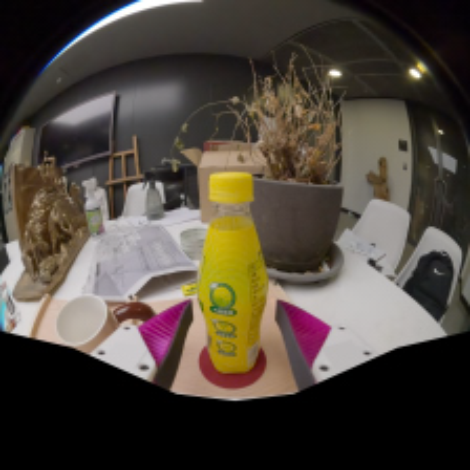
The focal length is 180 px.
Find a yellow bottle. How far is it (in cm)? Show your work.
Pixel: (231, 282)
Edges: (200, 272), (265, 272)
Apparent span = 265 - 200 = 65 px
Real span ~ 4.7 cm
Depth = focal length * real span / apparent span = 180 * 4.7 / 65 = 13.0 cm
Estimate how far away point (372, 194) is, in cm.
278.9
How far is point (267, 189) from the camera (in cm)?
32.2
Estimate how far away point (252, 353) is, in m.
0.171
